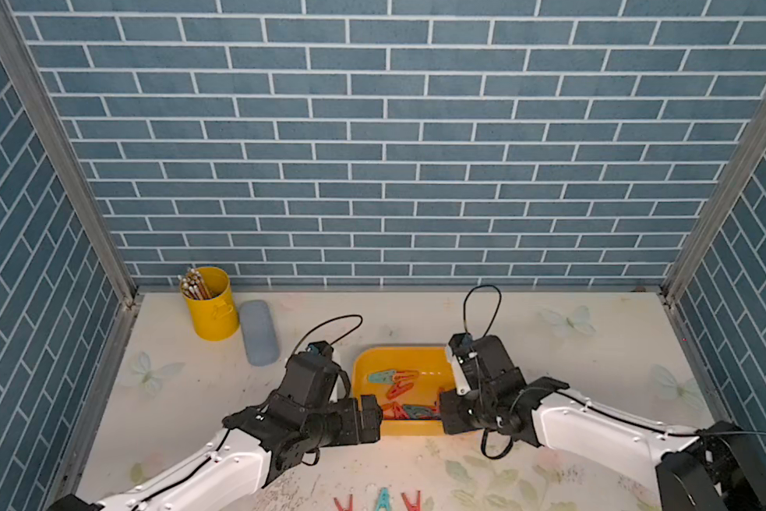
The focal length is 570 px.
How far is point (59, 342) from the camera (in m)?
1.024
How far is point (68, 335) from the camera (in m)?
1.047
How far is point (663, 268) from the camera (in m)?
1.241
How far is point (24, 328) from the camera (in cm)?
91.6
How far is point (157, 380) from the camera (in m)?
1.088
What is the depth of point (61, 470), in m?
1.016
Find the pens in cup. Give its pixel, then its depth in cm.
(192, 285), 100.0 cm
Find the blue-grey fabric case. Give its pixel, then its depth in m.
(259, 337), 1.120 m
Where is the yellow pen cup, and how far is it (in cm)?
(215, 317), 107.7 cm
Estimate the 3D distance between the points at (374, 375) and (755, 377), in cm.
67.3
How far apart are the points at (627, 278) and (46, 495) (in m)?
1.220
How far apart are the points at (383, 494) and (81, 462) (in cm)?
53.1
